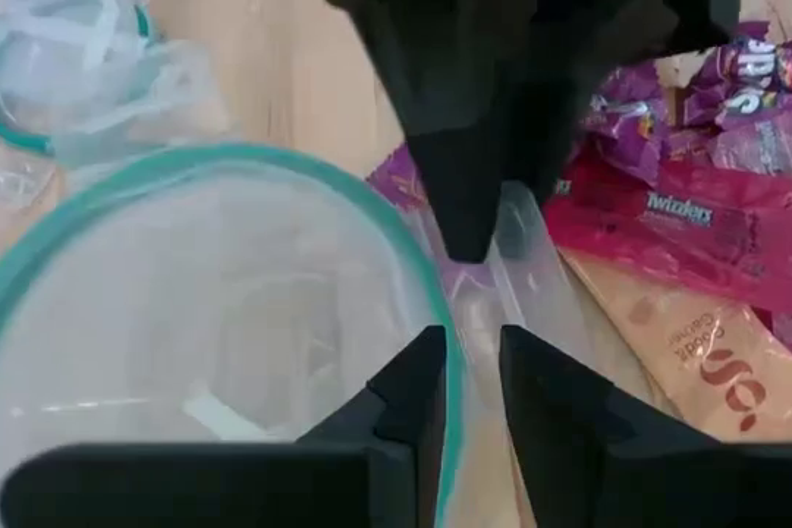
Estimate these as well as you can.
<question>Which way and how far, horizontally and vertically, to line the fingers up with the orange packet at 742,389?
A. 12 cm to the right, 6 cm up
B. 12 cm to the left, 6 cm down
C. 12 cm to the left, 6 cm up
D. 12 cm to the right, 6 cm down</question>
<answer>D</answer>
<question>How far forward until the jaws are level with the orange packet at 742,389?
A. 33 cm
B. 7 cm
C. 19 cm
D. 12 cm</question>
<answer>B</answer>
